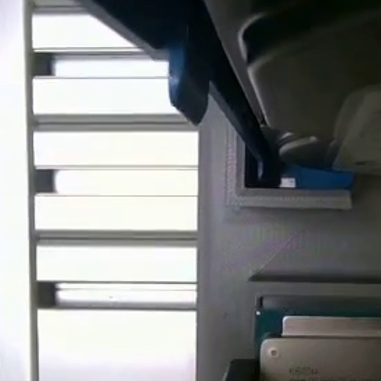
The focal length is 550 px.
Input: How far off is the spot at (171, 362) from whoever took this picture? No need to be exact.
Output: About 19cm
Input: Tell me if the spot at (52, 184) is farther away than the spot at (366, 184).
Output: Yep
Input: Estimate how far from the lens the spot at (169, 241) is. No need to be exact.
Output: About 19cm
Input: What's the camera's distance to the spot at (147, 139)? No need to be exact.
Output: About 20cm
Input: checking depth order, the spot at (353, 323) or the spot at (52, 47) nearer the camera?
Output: The spot at (353, 323)
